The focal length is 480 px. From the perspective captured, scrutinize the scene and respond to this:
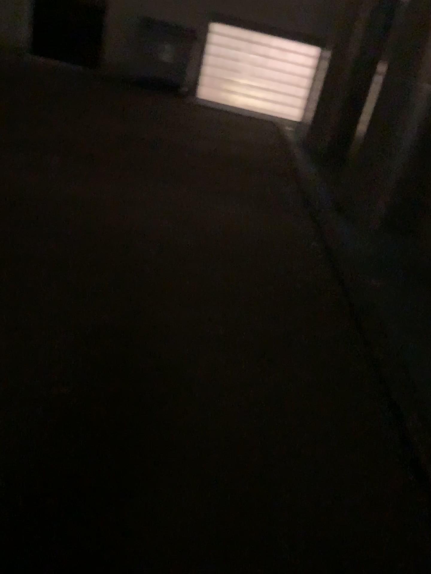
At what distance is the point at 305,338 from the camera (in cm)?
273

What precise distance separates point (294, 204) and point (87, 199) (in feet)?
6.90

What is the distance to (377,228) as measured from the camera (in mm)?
4617

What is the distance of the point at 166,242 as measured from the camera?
3604 millimetres

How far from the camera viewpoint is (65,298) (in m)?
2.67

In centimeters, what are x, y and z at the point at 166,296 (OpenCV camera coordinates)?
(-29, 9, 289)

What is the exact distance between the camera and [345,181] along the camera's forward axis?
492 cm

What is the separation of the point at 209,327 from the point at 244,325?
0.73 feet

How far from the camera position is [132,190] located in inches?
176

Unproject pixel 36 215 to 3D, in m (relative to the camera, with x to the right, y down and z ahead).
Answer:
(-1.33, -0.49, 3.60)

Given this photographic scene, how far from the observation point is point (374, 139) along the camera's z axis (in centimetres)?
455

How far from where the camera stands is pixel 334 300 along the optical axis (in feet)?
10.5

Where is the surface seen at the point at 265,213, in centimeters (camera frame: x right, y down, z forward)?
(48, -64, 458)

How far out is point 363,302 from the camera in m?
3.22

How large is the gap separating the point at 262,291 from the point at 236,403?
114 cm
